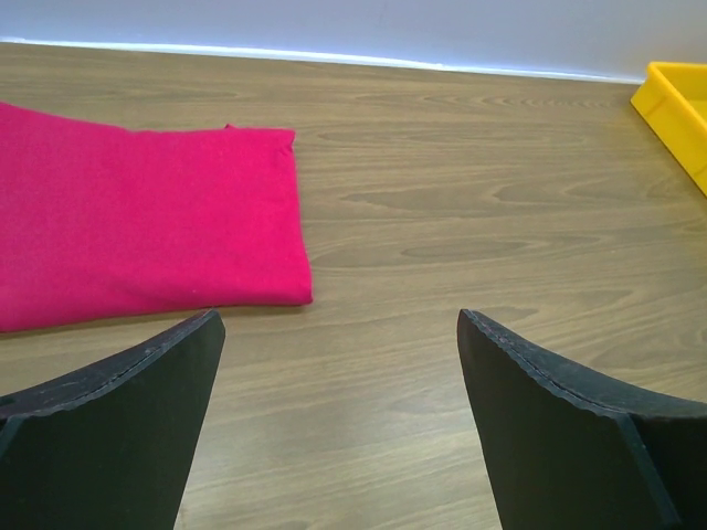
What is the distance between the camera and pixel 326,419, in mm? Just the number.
340
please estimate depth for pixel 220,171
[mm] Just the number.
412
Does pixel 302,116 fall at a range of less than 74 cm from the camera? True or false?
True
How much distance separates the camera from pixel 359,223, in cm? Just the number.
44.7
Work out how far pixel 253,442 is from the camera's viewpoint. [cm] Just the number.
32.0
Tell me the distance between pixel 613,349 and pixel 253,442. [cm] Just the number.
36.2
